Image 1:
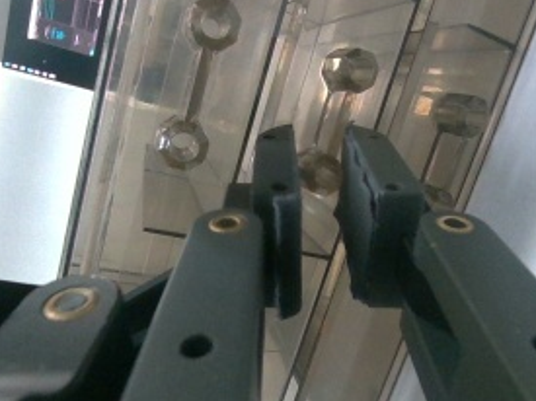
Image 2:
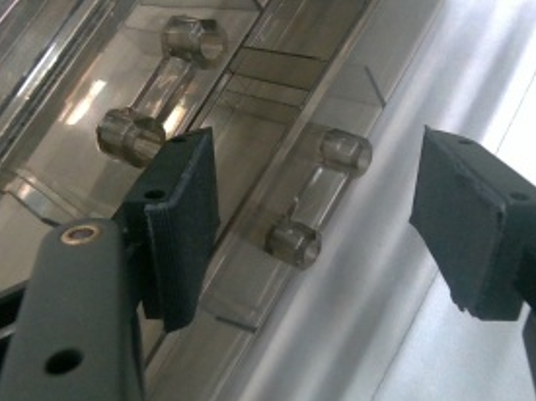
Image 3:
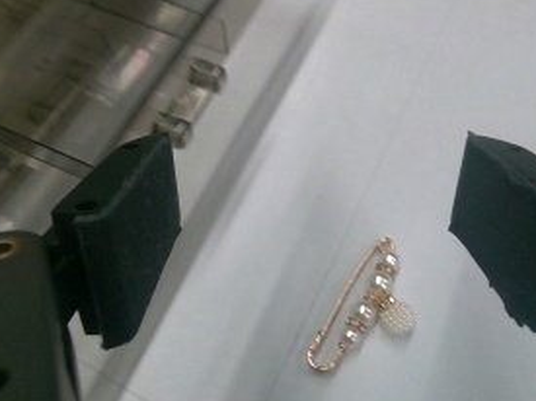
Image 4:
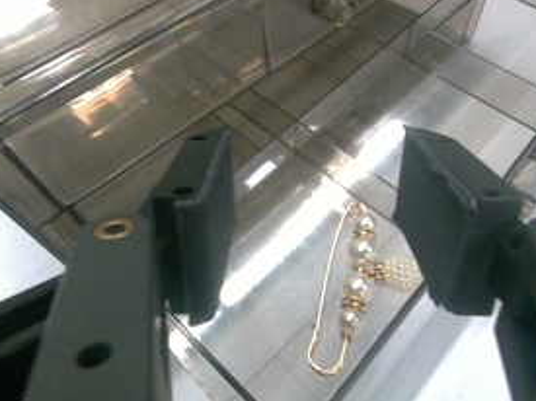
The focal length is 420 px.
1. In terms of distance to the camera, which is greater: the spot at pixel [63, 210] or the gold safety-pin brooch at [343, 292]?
The gold safety-pin brooch at [343, 292].
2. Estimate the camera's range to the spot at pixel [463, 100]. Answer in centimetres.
21.5cm.
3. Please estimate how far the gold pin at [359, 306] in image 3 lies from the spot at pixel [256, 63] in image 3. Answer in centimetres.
12.9cm.
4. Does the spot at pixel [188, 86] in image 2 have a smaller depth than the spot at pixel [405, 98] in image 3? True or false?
True.
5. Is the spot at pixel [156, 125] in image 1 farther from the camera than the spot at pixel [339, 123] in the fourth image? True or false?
False.
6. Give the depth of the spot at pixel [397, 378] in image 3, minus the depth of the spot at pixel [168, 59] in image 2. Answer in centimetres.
5.4cm.
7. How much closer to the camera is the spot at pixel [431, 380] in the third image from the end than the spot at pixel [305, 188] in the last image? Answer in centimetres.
7.4cm.
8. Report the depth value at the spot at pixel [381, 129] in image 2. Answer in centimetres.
16.0cm.
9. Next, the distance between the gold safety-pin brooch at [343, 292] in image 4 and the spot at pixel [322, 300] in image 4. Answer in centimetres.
0.9cm.
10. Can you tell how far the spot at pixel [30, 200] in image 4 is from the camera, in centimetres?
10.1cm.
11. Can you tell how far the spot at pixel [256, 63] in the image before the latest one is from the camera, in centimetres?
21.2cm.
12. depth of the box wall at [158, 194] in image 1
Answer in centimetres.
9.0cm.
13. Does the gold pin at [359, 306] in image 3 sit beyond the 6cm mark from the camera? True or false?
True.
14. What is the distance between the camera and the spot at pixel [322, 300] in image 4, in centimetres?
16.3cm.
